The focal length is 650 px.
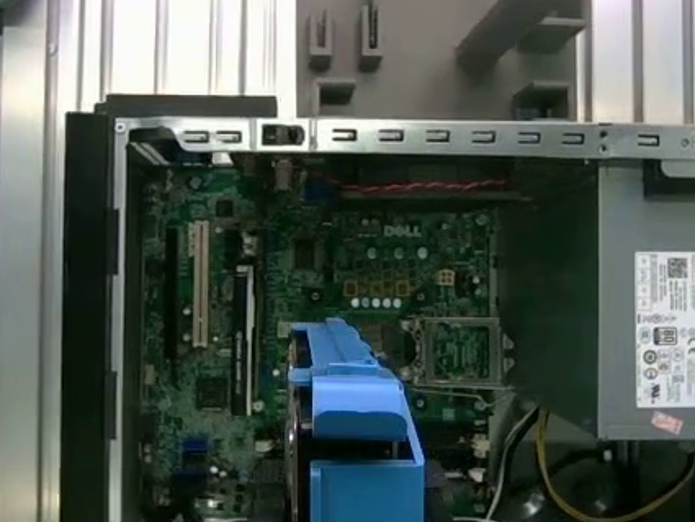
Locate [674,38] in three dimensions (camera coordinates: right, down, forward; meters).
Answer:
(0.250, -0.171, 0.507)

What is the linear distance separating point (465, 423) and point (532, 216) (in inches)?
6.10

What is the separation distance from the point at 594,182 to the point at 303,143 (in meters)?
0.150

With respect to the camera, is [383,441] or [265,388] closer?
[383,441]

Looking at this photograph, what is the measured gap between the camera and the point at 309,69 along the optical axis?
0.467 meters

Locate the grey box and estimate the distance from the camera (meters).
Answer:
[674,315], 0.336 meters

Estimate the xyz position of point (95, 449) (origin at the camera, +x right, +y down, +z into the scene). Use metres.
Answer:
(-0.114, 0.085, 0.289)

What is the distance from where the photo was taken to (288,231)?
0.455 m

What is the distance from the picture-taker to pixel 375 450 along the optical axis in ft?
0.415

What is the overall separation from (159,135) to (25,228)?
21.3 centimetres

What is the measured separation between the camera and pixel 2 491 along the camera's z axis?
452mm

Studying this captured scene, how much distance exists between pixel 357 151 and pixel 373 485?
203 millimetres

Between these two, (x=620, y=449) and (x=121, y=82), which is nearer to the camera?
(x=121, y=82)

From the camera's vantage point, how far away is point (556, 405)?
0.379m

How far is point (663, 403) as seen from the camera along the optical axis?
1.098ft

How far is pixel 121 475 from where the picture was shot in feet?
0.975

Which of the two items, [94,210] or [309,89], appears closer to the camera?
[94,210]

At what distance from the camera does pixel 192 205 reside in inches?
17.58
